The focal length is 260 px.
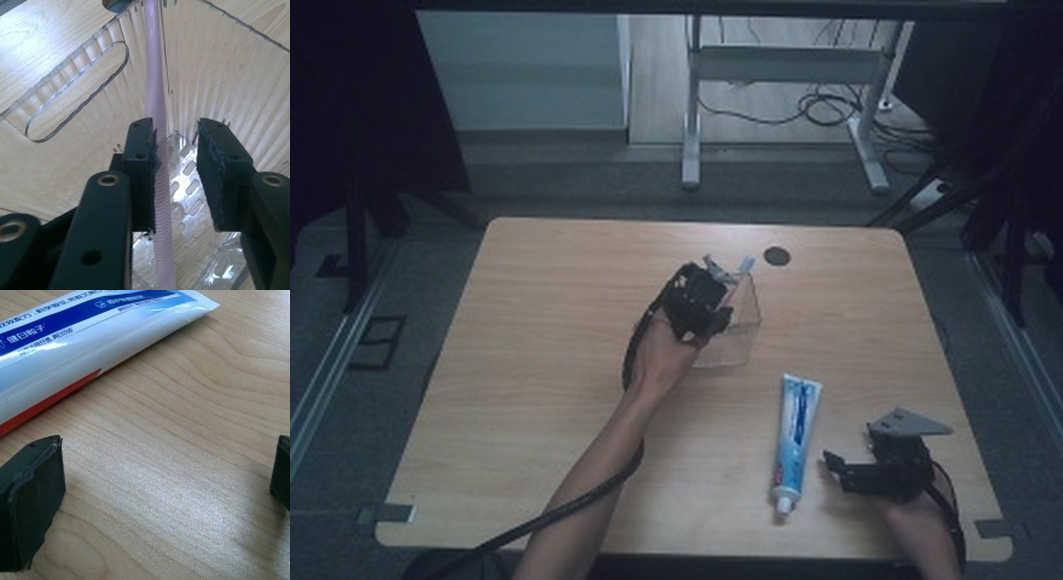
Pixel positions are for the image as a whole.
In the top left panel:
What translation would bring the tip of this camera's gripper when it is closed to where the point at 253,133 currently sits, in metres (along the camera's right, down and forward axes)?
(0.041, -0.008, 0.025)

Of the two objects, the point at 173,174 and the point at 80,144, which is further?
the point at 173,174

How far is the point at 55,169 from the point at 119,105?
0.139 ft

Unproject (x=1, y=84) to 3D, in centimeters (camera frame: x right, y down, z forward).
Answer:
(-13.3, -5.7, 25.1)

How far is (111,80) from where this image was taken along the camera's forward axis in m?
0.117

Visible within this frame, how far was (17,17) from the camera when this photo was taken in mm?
290

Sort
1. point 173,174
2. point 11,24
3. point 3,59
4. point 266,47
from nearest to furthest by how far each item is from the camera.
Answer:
1. point 266,47
2. point 173,174
3. point 3,59
4. point 11,24

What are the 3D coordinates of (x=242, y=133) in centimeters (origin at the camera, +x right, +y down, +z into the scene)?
(5.4, -0.6, 14.4)

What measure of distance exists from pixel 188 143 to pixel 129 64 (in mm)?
92

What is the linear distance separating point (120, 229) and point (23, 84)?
0.230 m

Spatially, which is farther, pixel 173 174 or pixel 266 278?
pixel 173 174

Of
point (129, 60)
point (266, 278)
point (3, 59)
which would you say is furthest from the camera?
point (3, 59)

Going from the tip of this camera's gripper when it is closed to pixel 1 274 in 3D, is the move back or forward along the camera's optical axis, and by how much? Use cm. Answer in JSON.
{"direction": "back", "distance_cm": 6.1}

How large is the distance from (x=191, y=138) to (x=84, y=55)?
0.373 ft

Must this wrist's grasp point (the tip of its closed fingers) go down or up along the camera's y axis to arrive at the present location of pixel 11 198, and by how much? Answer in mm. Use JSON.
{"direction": "down", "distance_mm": 19}

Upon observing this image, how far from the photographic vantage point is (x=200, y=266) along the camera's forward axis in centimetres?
16.2

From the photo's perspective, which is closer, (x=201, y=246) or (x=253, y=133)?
(x=253, y=133)

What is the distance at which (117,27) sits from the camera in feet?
0.336

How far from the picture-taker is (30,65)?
25.6 centimetres

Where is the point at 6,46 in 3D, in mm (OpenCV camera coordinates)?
(-140, -100, 272)

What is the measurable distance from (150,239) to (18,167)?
10.1 cm

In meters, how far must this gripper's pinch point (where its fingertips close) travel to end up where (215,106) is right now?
0.046

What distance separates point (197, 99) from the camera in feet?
0.487

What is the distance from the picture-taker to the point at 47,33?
0.274 m

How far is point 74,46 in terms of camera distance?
0.261 meters

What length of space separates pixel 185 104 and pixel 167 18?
0.056m

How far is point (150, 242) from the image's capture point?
0.170m
